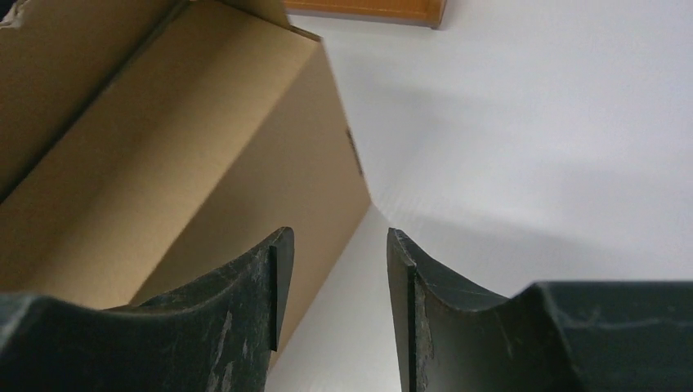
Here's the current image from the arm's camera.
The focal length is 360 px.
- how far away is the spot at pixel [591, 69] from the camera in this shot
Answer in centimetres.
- Estimated at 30.8 centimetres.
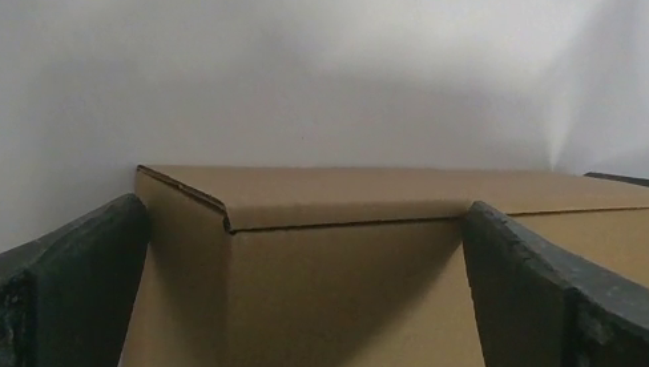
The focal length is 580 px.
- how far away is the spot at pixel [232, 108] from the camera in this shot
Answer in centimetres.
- Estimated at 16.7 centimetres.
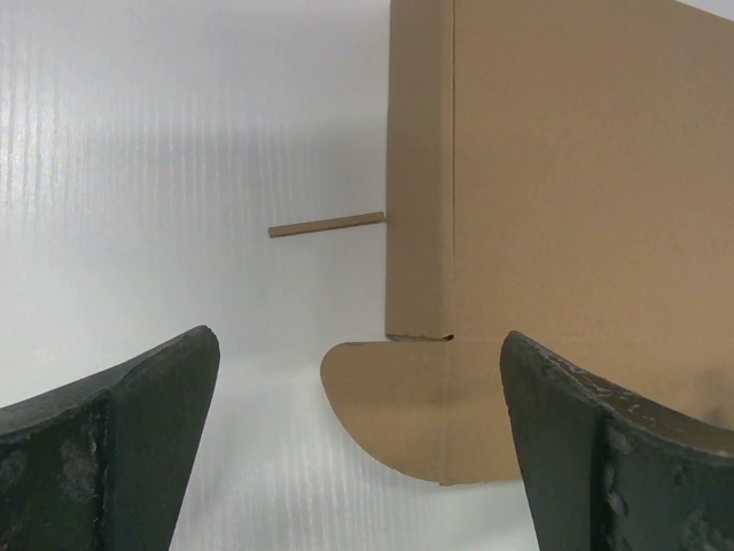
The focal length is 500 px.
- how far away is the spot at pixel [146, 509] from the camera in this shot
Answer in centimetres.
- Estimated at 10.4 centimetres.
